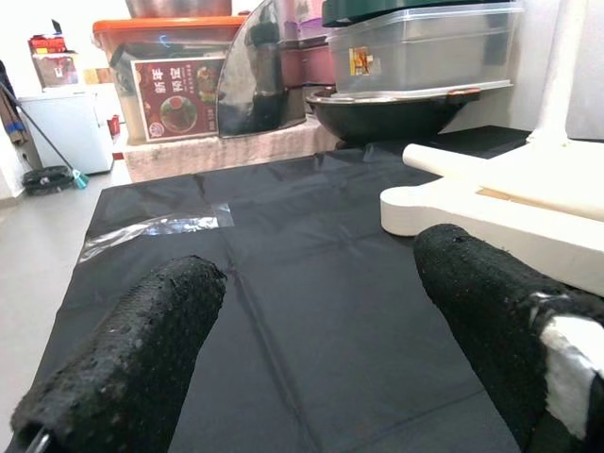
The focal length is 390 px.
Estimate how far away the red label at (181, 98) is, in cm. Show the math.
Physical size ~ 18.5 cm
Endpoints: (139, 101), (216, 97)
Size in pixels = sqrt((216 - 139)**2 + (101 - 97)**2) = 77 px
Distance = focal length * physical size / size in pixels = 390 * 18.5 / 77 = 93.7 cm
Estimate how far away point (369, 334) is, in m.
0.256
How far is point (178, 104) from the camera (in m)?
0.966
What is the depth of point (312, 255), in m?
0.362
